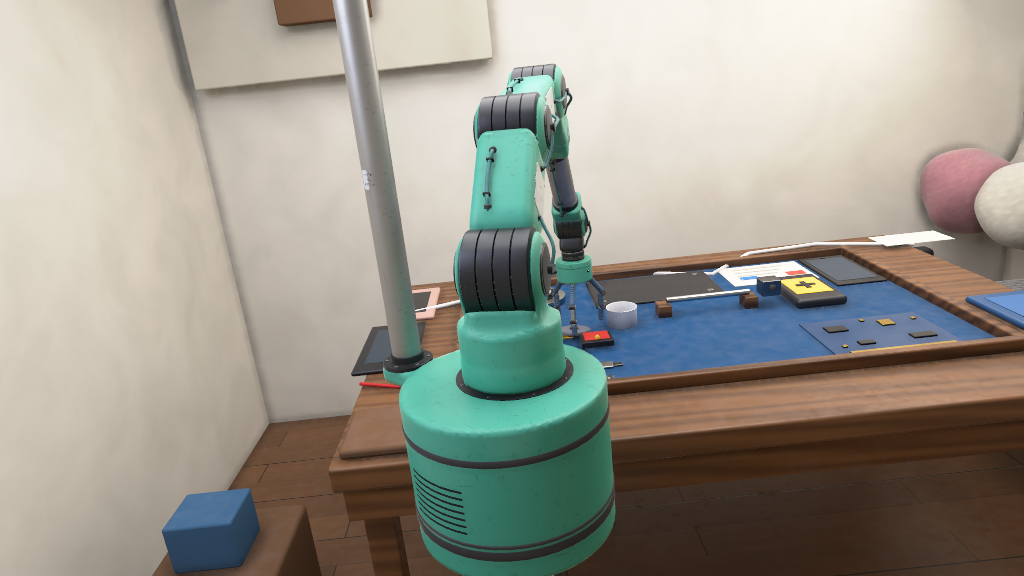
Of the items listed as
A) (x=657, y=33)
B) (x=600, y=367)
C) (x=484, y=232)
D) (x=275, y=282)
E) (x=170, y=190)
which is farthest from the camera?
(x=275, y=282)

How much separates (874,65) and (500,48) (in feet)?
5.175

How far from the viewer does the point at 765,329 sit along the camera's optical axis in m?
1.896

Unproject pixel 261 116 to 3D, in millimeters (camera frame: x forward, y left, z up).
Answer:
(2869, 1051, 720)

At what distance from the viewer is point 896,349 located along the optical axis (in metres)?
1.636

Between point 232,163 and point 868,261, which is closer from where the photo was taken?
point 868,261

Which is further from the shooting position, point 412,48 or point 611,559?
point 412,48

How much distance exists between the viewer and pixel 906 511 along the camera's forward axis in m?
2.237

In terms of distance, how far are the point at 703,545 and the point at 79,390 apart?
1922mm

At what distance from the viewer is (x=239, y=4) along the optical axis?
2.644 metres

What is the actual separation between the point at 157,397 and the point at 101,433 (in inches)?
12.98

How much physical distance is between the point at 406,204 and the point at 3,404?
5.533 ft

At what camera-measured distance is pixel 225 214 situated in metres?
2.989

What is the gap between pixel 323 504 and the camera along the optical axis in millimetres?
2614

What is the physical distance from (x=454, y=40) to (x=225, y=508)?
187.9cm

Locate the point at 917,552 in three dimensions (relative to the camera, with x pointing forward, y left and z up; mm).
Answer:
(2059, -1221, -797)

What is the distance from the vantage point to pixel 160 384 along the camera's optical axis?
2354 mm

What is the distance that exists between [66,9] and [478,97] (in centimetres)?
145.1

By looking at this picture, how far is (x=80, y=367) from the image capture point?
1.937 meters

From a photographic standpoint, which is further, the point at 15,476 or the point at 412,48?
the point at 412,48

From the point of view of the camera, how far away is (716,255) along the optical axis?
2.640 m

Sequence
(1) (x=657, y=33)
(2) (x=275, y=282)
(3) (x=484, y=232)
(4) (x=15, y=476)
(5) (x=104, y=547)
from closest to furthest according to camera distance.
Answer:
(3) (x=484, y=232) < (4) (x=15, y=476) < (5) (x=104, y=547) < (1) (x=657, y=33) < (2) (x=275, y=282)

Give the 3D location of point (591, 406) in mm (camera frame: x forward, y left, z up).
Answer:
(1021, -119, -177)
